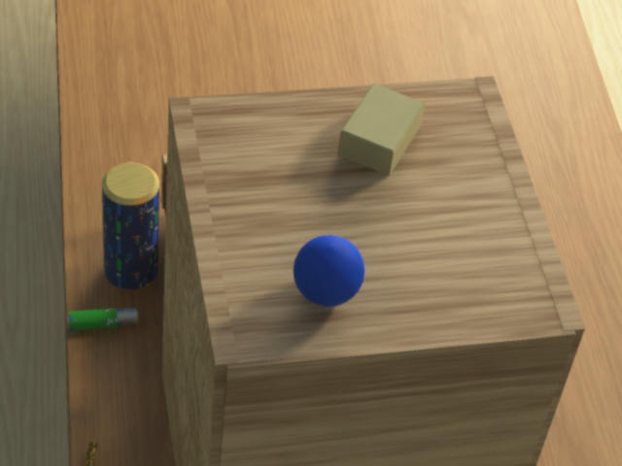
distance from camera to the can at column 130, row 225 = 1.48 meters
proximity winner the battery at column 103, row 318 vs the block at column 380, row 129 = the block
farther from lens, point column 465, row 292 or point column 589, row 28 = point column 589, row 28
d(the can at column 130, row 225, the ball at column 328, row 270) = 0.45 meters
